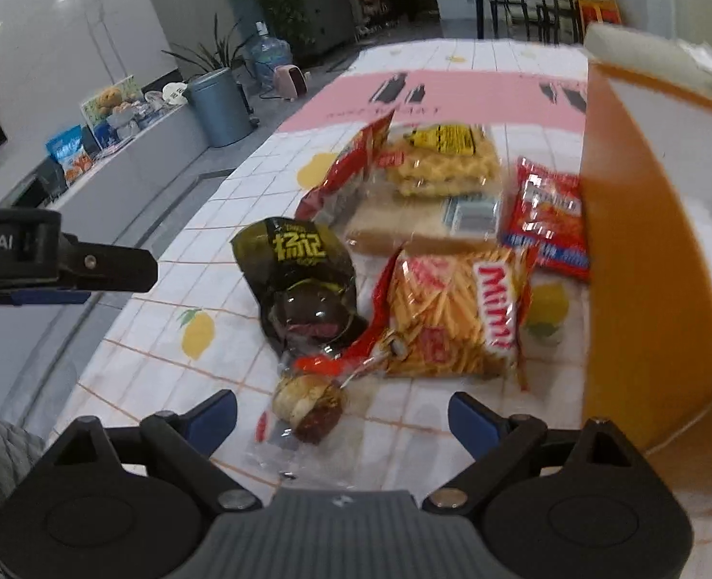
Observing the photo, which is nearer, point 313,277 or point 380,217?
point 313,277

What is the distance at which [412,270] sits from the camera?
0.540 feet

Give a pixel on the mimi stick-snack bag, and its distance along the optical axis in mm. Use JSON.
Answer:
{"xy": [451, 317], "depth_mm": 151}

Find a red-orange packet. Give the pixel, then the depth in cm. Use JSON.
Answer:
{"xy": [544, 216], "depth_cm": 21.4}

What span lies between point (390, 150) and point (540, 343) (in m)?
0.15

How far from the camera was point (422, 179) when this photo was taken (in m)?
0.21

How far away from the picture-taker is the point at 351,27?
3129mm

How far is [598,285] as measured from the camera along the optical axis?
161 mm

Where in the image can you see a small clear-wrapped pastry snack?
(307, 405)

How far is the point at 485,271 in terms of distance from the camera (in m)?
0.16

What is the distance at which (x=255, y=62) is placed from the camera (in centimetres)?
223.9

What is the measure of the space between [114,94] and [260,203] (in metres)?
1.77

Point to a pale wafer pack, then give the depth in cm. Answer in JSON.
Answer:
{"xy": [412, 221], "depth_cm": 21.0}

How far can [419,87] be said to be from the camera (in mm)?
487

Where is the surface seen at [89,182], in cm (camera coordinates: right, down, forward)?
(-109.5, -46.3, 114.7)

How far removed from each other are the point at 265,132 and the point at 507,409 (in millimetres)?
1829

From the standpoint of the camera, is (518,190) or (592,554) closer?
(592,554)

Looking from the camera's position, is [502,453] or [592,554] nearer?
[592,554]

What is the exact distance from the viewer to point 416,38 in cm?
303.6

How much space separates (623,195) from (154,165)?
1.79m

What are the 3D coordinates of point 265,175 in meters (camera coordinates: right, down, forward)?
(-0.095, -0.122, 0.362)
